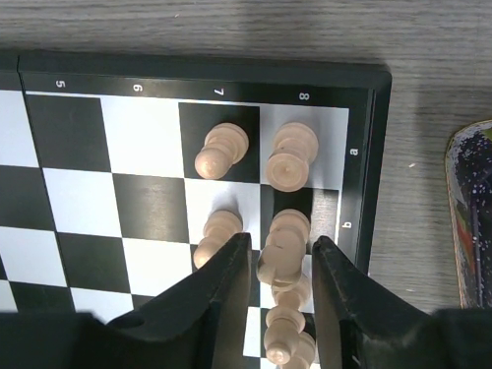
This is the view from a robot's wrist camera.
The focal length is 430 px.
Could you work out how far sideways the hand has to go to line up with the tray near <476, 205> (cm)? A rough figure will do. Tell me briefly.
Looks like 6 cm right.
